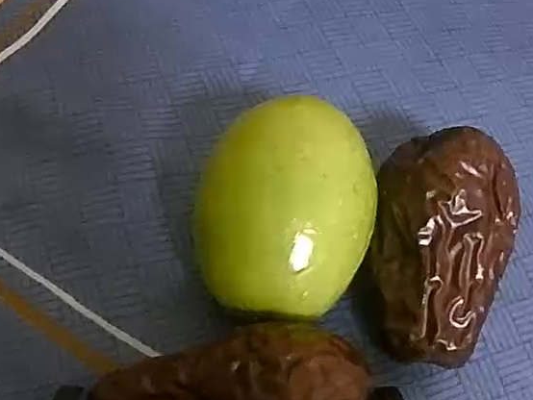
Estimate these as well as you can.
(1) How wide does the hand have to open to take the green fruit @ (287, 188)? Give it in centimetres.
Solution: 3.7 cm wide.
